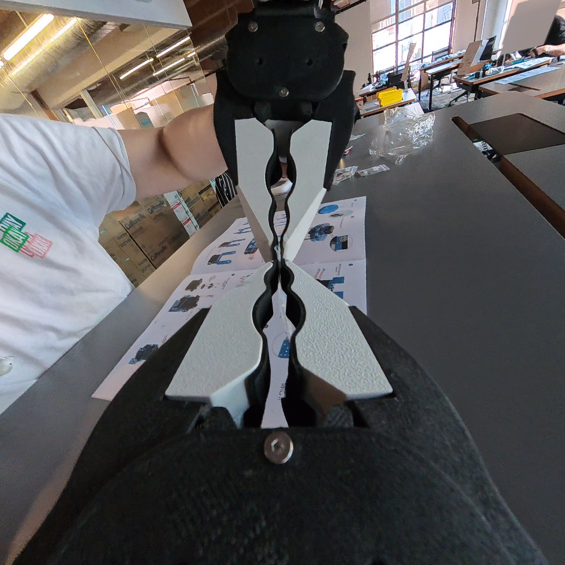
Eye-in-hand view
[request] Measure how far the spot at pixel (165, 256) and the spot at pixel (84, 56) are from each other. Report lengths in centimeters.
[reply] Close to 339.4 centimeters.
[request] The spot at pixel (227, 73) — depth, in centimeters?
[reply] 14.8 centimeters from the camera.
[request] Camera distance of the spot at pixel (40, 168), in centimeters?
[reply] I'd estimate 31.2 centimeters.
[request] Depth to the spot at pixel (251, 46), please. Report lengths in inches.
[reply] I'd estimate 5.7 inches.
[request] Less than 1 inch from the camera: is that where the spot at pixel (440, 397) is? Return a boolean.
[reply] False
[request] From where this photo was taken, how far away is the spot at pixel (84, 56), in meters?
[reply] 3.493 meters, roughly.
